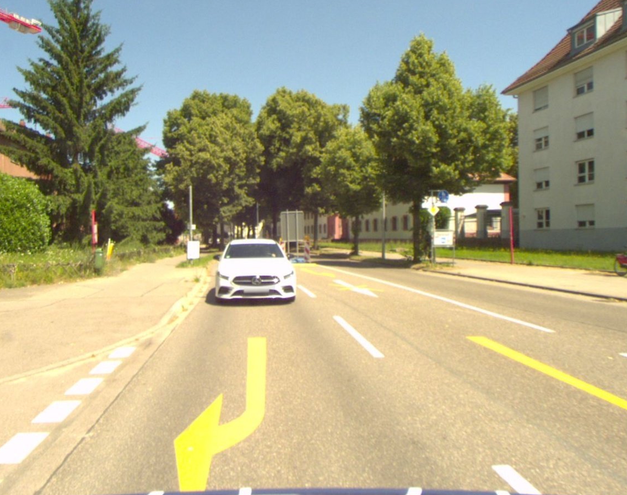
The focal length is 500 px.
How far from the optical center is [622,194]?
30111 millimetres

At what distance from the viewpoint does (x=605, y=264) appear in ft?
70.1

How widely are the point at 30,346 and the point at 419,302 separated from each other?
28.6ft

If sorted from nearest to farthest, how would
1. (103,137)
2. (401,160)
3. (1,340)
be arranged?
(1,340) → (401,160) → (103,137)

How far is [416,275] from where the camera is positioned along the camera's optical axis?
21.5 metres

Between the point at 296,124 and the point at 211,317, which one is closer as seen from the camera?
the point at 211,317

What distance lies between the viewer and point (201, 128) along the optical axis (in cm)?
4982

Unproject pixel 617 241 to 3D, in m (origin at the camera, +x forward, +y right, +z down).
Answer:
(30.47, 16.53, -0.33)

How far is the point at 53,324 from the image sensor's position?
838cm

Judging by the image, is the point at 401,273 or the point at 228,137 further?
the point at 228,137

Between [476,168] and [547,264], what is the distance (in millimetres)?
5103

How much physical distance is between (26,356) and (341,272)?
55.4ft

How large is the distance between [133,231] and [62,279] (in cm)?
1564

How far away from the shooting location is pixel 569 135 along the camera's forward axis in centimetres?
3378

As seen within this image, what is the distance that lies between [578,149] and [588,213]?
402 centimetres

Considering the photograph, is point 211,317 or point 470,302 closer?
point 211,317

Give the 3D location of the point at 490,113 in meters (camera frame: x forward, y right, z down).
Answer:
(23.33, 7.58, -5.94)

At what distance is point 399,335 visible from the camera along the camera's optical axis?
8.24 m

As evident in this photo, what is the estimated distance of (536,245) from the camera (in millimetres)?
37014

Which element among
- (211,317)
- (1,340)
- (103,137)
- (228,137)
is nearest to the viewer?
(1,340)

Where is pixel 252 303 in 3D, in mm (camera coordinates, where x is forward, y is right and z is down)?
(11696, -1513, 1306)

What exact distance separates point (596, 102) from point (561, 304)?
2326cm

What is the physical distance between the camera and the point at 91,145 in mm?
28581
